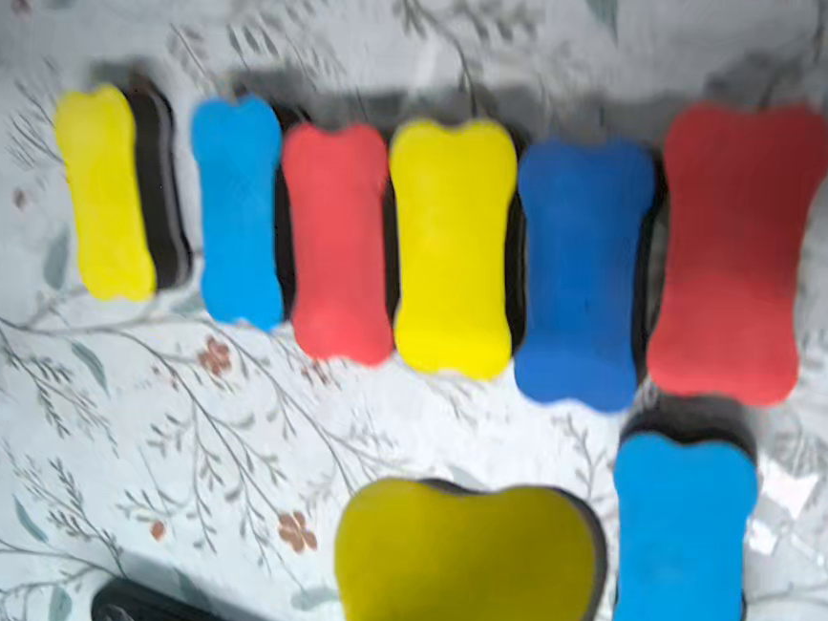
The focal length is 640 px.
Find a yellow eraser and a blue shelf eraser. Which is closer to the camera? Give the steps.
Yellow eraser: pixel (452, 166), depth ≈ 18.5 cm
Blue shelf eraser: pixel (235, 130), depth ≈ 21.1 cm
Compare the depths: 18.5 < 21.1
Answer: yellow eraser
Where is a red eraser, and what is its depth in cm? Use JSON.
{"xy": [744, 162], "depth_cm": 15.7}
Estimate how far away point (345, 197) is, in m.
0.200
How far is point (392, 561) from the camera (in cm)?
8.9
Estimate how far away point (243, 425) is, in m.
0.264
